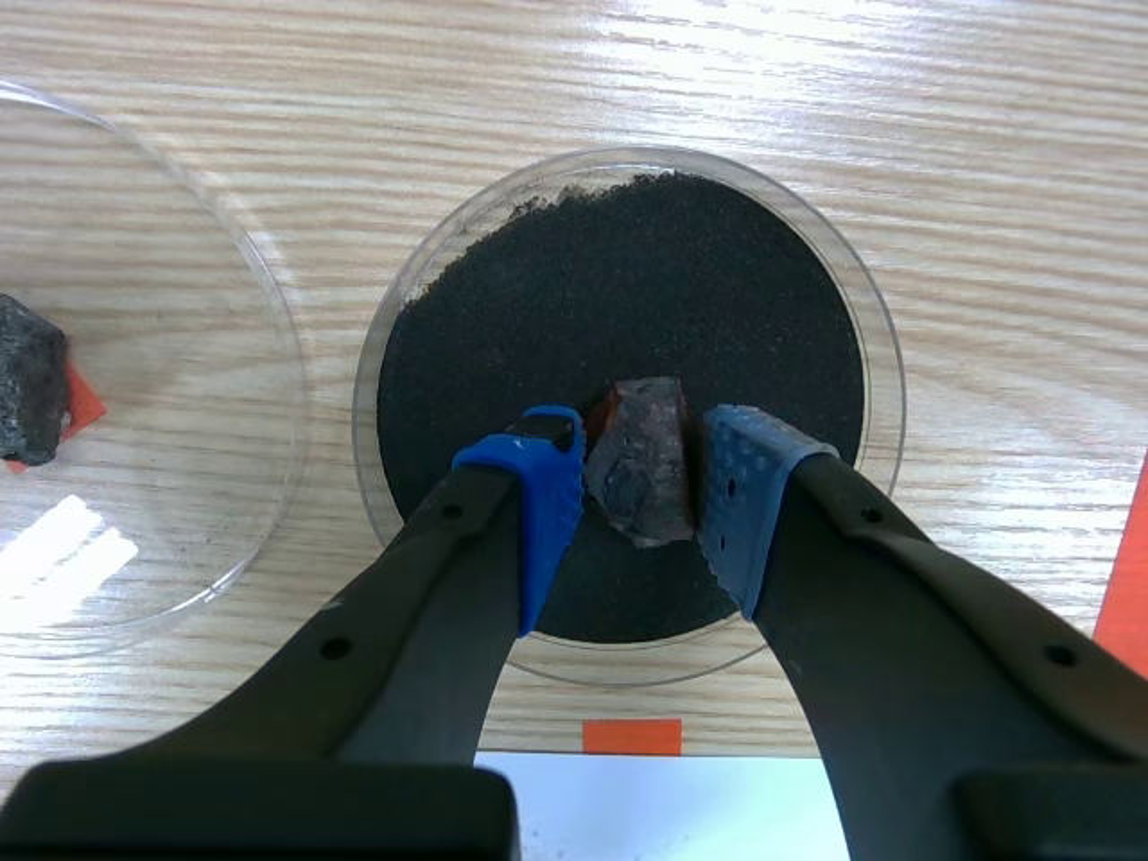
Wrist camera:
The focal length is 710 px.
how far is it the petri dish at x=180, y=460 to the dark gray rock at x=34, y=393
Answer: 1.0 inches.
